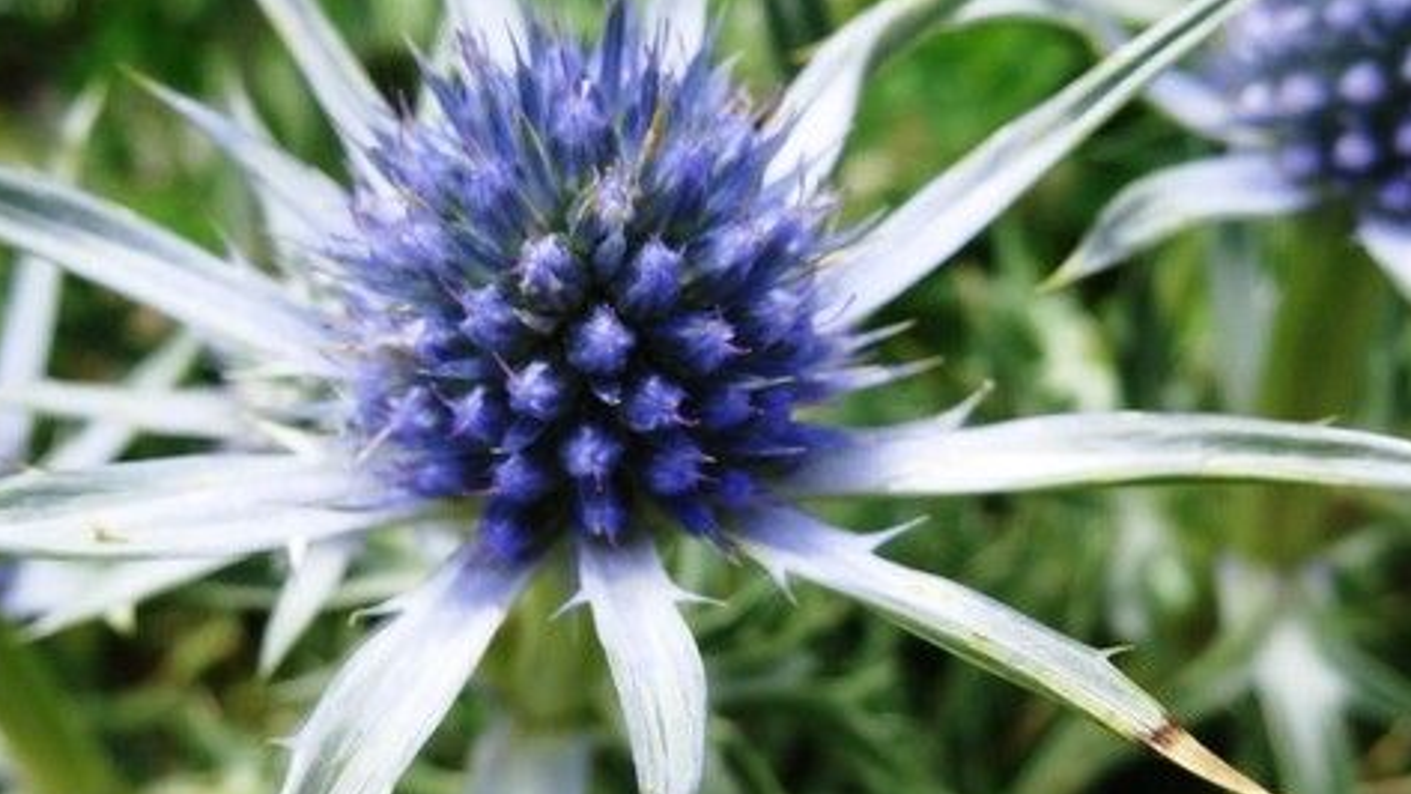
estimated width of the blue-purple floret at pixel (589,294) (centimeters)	2
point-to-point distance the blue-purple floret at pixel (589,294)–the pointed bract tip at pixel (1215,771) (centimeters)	4
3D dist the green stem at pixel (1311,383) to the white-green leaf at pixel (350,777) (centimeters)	7
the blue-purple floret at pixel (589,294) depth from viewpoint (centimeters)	14
